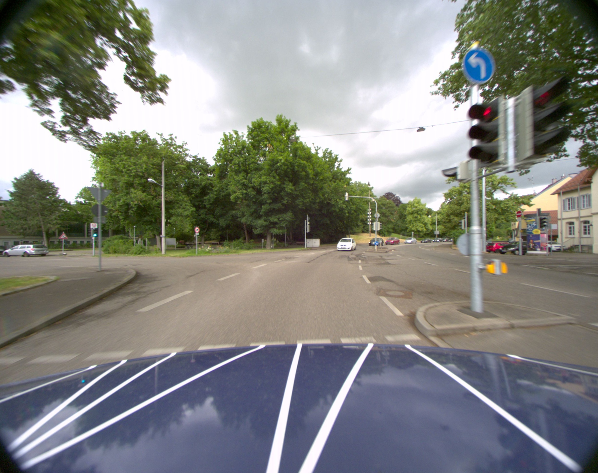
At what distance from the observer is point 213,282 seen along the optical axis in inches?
320

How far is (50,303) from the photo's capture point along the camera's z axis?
5.27 metres

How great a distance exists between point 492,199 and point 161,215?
4558 centimetres

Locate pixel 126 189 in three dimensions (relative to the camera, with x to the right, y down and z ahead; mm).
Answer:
(-22646, -6477, 27428)

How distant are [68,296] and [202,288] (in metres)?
3.41

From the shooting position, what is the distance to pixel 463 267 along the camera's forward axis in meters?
3.67

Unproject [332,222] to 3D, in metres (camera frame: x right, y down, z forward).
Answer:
(5.76, -2.88, 37.80)

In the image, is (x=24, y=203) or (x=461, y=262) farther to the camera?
(x=24, y=203)

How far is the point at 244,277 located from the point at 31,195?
50.3m

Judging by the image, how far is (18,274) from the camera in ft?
38.1

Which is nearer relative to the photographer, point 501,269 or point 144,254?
point 501,269

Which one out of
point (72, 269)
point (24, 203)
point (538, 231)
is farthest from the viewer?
point (24, 203)

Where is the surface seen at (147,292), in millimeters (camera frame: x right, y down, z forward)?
(-4943, 1722, 6790)

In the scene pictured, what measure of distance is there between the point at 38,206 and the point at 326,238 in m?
49.6

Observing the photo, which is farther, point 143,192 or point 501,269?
point 143,192

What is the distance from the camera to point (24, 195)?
3348 centimetres

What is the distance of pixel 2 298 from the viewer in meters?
5.50

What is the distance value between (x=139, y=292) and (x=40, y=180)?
49.3 meters

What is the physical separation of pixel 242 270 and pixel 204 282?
109 inches

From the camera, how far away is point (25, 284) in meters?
7.48

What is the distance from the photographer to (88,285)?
24.1 ft

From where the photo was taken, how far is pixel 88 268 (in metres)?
13.2

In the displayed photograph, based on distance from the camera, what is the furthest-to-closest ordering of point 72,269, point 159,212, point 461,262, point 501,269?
1. point 159,212
2. point 72,269
3. point 501,269
4. point 461,262
